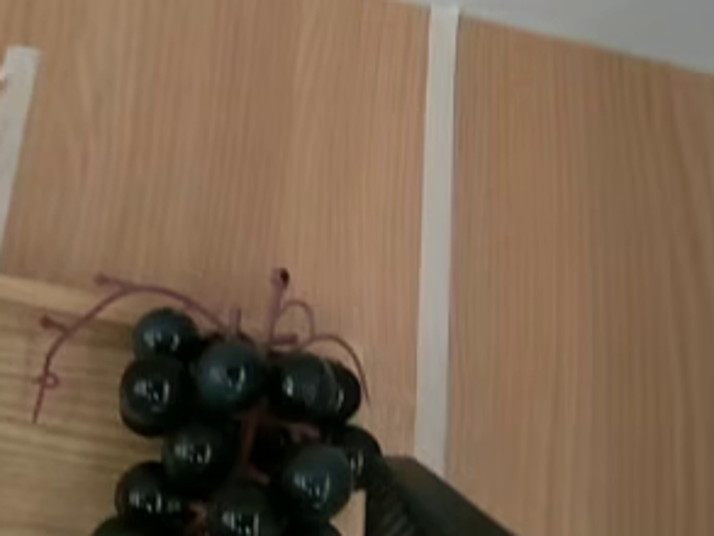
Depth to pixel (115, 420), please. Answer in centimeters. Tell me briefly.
The depth of pixel (115, 420) is 29.7 centimeters.
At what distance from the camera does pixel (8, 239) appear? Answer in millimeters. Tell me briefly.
The range from the camera to pixel (8, 239) is 310 millimeters.
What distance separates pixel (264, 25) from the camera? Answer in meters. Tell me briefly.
From the viewpoint of this photo, pixel (264, 25) is 0.367 meters away.
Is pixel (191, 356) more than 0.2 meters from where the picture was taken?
Yes
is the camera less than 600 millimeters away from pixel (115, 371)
Yes
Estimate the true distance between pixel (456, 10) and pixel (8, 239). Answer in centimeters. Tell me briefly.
The segment joining pixel (456, 10) and pixel (8, 239) has a length of 20.7 centimeters.
